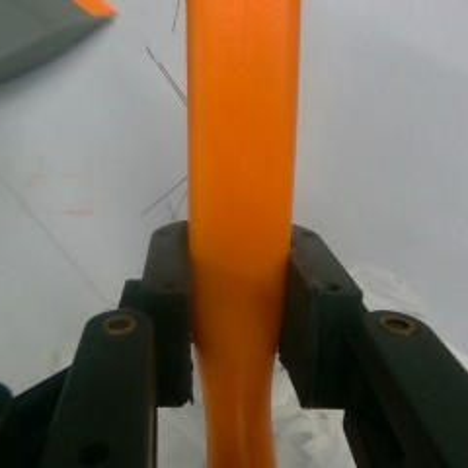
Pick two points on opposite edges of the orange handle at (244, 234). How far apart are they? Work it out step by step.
Actual size ≈ 2.1 cm
Edge pixels: (190, 234), (289, 234)
Size in the image = 289 − 190 = 99 px
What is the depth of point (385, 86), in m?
0.221
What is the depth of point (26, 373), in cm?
20.7
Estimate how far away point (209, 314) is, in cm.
9.1
